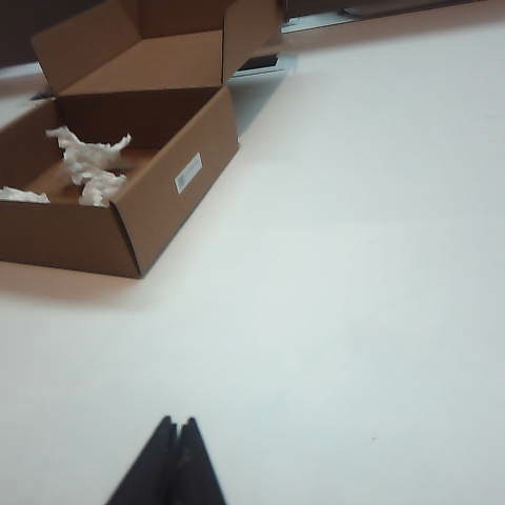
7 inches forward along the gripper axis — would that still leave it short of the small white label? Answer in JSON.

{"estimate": true}

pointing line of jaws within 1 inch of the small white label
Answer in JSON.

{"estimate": false}

